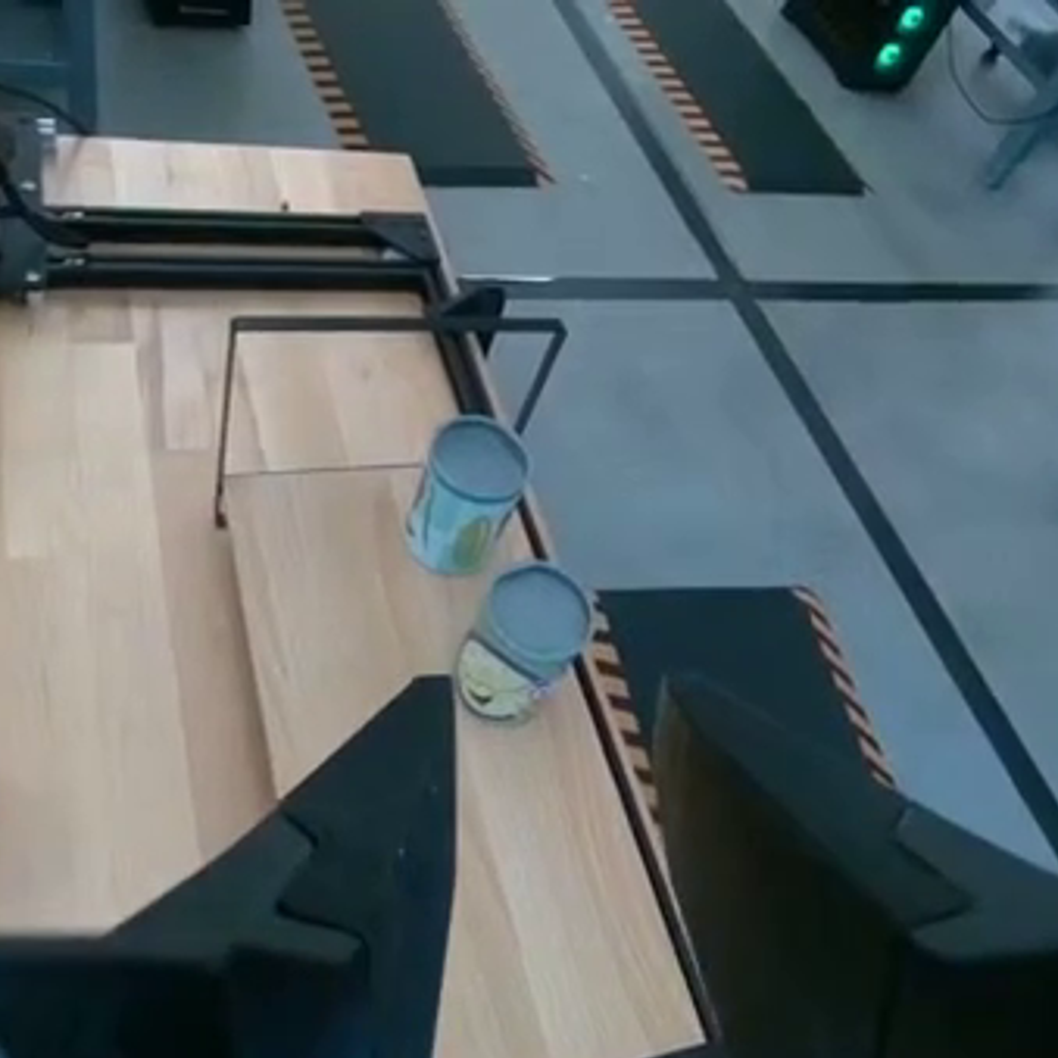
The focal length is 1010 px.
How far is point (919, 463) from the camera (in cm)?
230.5
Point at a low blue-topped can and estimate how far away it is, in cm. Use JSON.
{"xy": [479, 466], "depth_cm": 61.5}
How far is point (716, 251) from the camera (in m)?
2.596
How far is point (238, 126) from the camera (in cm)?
241.2
